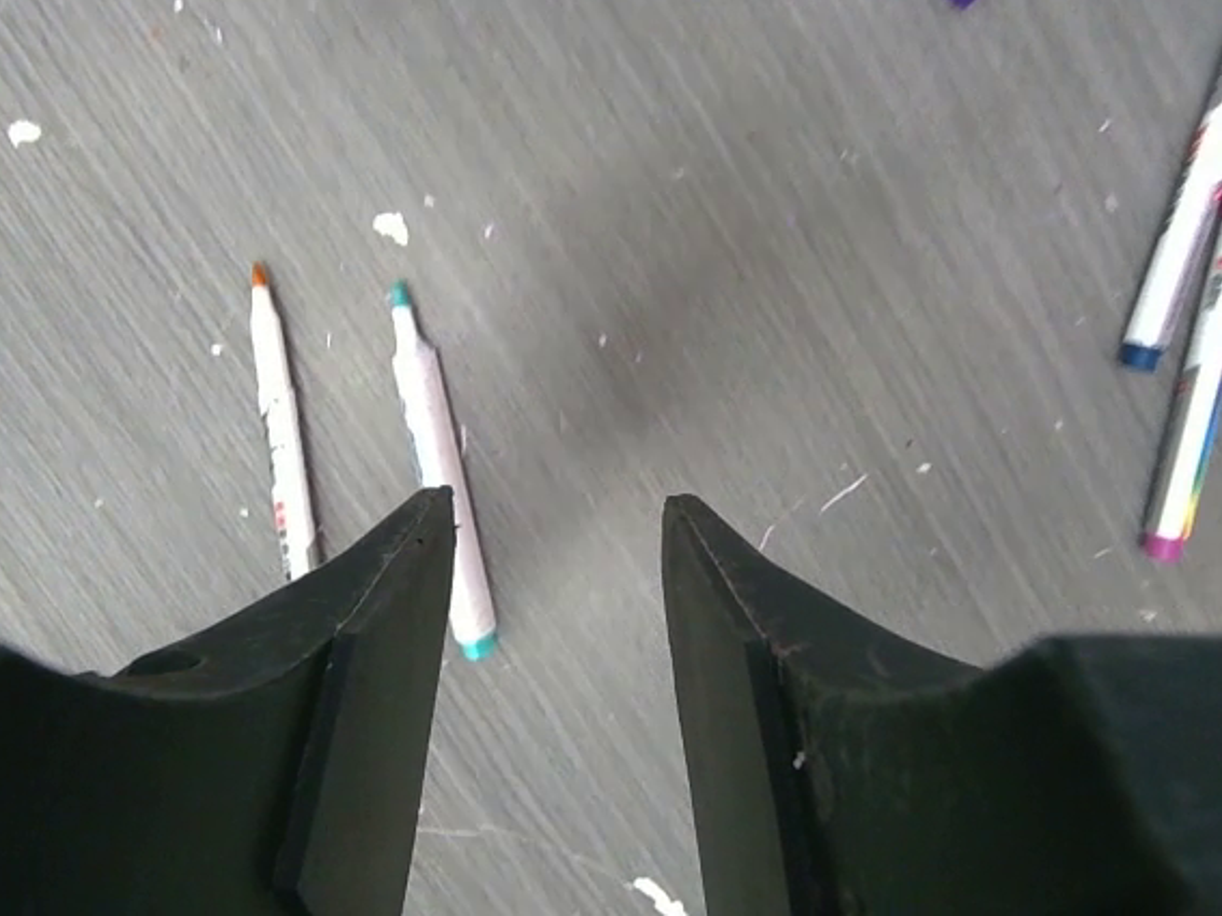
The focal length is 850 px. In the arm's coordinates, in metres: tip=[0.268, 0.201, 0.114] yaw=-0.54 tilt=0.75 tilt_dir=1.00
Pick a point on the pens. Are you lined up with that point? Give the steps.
Pens: pixel (1197, 186)
Going straight down, the gripper lands at: (552, 427)
Offset right in the picture ≈ 0.177 m
Offset up in the picture ≈ 0.068 m
Picture right, in the arm's axes = (cos(yaw), sin(yaw)) = (cos(-0.54), sin(-0.54)) = (0.858, -0.514)
Picture up, in the arm's axes = (-sin(yaw), cos(yaw)) = (0.514, 0.858)
Move = offset right × picture right + offset up × picture up = 0.177 × (0.858, -0.514) + 0.068 × (0.514, 0.858) = (0.187, -0.033) m
New position = tip + move = (0.268, 0.201) + (0.187, -0.033) = (0.455, 0.168) m
Distance to move = √(0.187² + (-0.033)²) = 0.190 m
Lined up (within 0.02 m)? 0.190 ≥ 0.02, so no
